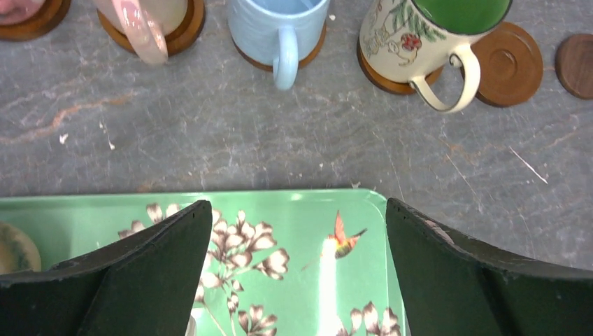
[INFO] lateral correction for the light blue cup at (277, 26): left
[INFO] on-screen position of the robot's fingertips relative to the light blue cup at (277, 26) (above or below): below
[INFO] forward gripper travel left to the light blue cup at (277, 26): 0.178m
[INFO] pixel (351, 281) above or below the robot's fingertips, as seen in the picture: below
